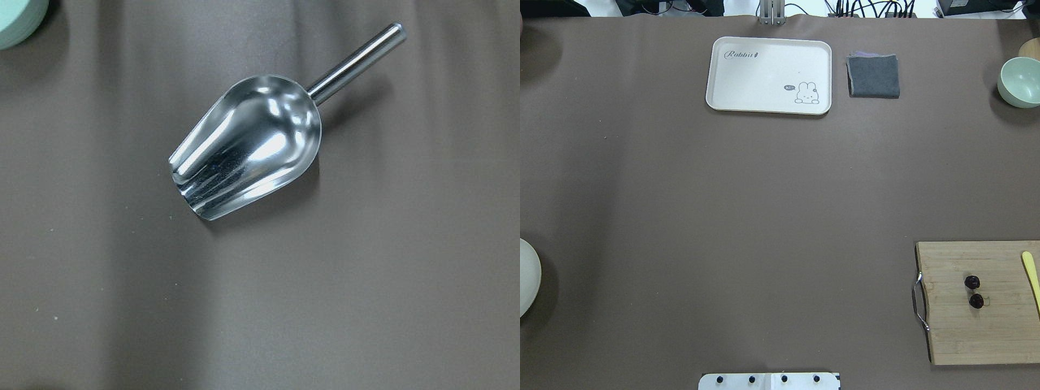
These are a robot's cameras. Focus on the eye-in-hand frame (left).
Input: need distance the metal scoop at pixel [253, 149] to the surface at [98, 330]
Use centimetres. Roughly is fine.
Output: approximately 22 centimetres
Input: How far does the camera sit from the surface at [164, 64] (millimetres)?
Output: approximately 366 millimetres
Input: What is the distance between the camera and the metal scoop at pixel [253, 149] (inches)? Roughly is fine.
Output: approximately 13 inches
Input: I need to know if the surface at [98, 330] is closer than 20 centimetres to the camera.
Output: no
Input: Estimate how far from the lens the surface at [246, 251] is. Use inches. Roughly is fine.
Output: approximately 14 inches
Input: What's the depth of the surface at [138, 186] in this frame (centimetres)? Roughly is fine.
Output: approximately 36 centimetres
